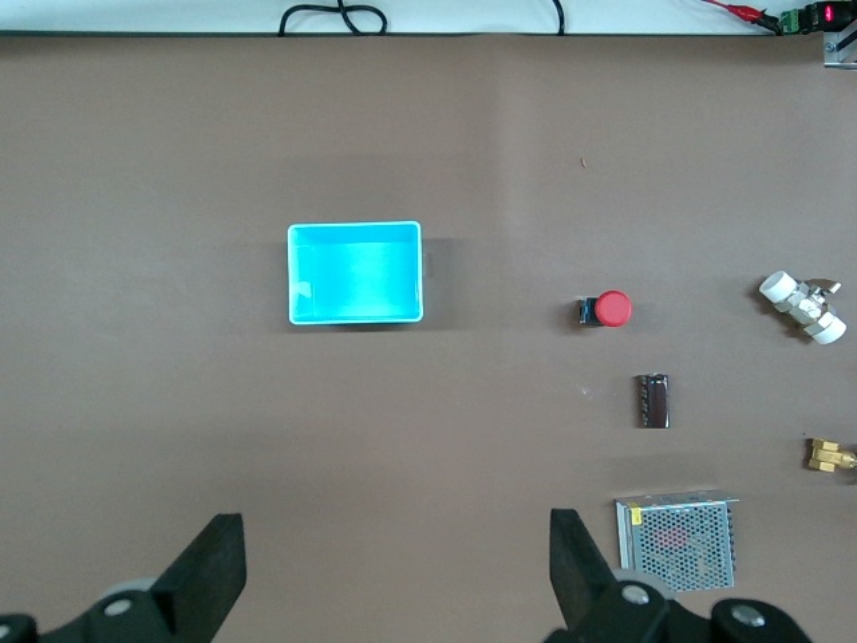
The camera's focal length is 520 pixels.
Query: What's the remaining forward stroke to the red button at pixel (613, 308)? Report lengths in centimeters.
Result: I'd say 38.7 cm.
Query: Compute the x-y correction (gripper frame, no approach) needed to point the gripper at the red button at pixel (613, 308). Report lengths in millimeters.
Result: The in-plane displacement from the gripper axis to the red button at pixel (613, 308) amounts to 200 mm to the right and 48 mm up.
